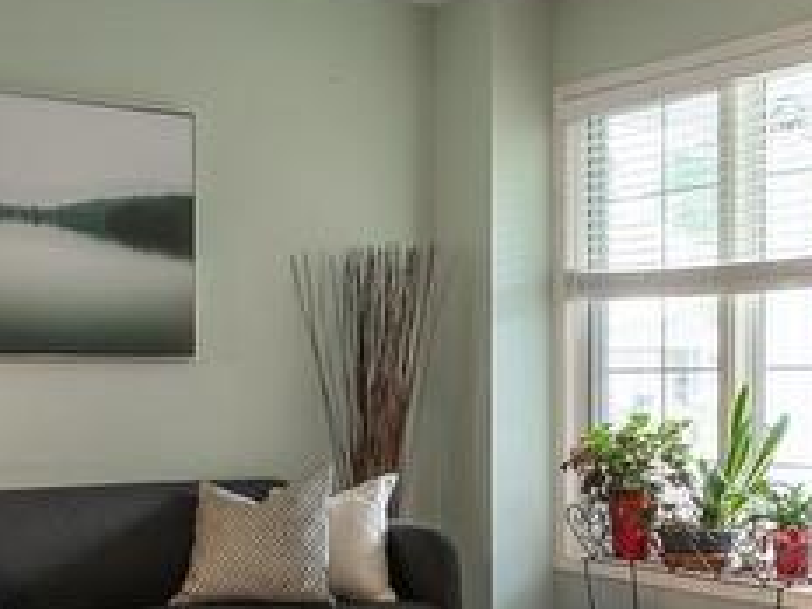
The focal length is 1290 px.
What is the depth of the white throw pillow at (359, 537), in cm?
392.8
